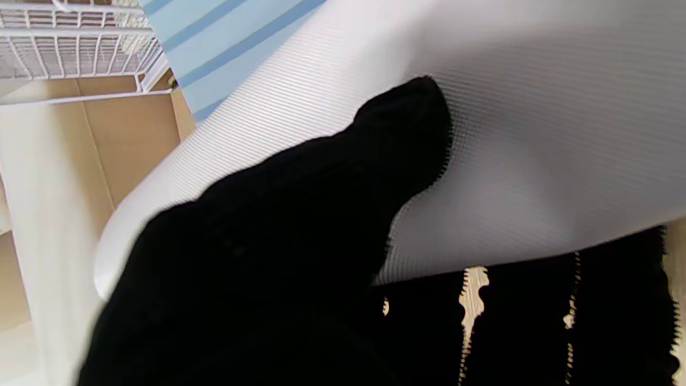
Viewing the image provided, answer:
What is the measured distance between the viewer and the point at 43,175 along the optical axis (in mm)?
441

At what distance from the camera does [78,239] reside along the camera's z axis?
460mm

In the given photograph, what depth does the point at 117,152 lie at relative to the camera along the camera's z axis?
0.476 meters

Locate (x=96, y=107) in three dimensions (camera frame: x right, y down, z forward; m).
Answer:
(-0.276, -0.097, 0.461)

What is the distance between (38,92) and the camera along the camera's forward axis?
1.403 feet

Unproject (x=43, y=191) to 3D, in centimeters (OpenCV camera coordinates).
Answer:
(-31.5, -0.3, 44.2)

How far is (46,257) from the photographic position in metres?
0.449

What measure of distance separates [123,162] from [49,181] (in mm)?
70

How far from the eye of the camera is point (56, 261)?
1.484 feet

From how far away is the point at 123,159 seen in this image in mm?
480

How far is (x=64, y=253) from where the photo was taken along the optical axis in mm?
455

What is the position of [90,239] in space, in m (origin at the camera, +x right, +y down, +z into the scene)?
(-0.278, 0.050, 0.464)

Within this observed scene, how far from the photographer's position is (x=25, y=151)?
1.410ft
